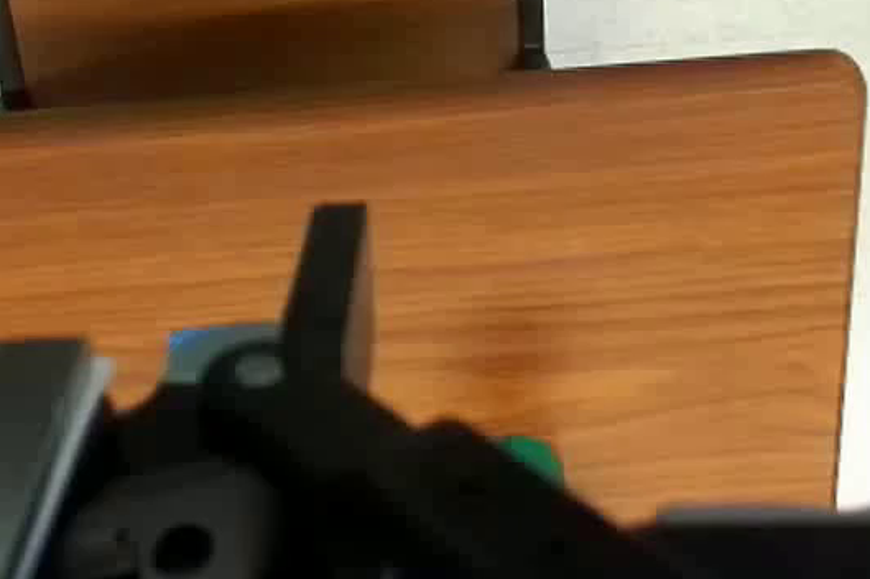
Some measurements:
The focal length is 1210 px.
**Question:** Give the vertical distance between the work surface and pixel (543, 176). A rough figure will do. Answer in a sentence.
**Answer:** It's 0 millimeters up.

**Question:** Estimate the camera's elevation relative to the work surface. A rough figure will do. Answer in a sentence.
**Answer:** It's 418 millimeters up.

